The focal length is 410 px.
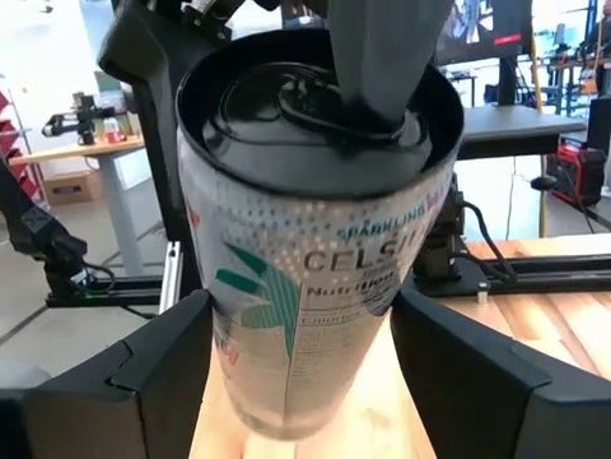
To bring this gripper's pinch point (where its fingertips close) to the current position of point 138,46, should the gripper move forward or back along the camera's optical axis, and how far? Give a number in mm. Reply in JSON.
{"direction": "forward", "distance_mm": 36}

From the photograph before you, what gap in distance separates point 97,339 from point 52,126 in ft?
3.531

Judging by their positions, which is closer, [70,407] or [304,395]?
[70,407]

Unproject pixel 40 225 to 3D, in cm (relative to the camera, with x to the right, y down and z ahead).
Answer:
(-42.8, -0.7, 62.5)

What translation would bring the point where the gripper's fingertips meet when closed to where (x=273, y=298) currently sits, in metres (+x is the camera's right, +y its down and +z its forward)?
(-0.007, -0.005, -0.028)

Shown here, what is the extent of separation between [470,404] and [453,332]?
13 mm

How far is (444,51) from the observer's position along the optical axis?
1072 mm

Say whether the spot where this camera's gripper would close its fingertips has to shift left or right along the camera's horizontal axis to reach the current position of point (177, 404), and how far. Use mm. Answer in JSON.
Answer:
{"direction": "left", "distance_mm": 24}

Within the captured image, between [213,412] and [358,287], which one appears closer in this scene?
[358,287]

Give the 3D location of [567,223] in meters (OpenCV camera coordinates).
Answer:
(1.708, -0.037, 2.849)

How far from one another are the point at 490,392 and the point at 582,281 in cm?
59.5

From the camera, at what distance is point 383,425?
1.261 ft

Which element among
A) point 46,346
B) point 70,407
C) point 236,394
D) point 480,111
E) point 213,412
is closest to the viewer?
point 70,407

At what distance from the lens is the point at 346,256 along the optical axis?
74 mm

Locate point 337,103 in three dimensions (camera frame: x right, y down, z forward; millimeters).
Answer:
(6, -24, 80)

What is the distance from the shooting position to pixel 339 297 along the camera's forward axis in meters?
0.081

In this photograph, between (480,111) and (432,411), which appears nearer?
(432,411)

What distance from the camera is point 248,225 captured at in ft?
0.230

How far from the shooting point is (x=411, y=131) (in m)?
0.080

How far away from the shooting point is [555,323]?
1.663 feet

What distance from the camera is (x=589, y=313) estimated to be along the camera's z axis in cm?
51.9

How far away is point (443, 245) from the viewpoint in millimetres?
572

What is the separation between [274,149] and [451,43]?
3.663ft

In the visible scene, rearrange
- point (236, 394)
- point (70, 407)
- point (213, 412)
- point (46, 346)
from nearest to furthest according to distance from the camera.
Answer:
1. point (70, 407)
2. point (236, 394)
3. point (213, 412)
4. point (46, 346)

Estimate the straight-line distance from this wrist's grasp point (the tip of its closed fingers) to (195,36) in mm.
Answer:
103

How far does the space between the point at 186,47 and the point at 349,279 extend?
0.108 meters
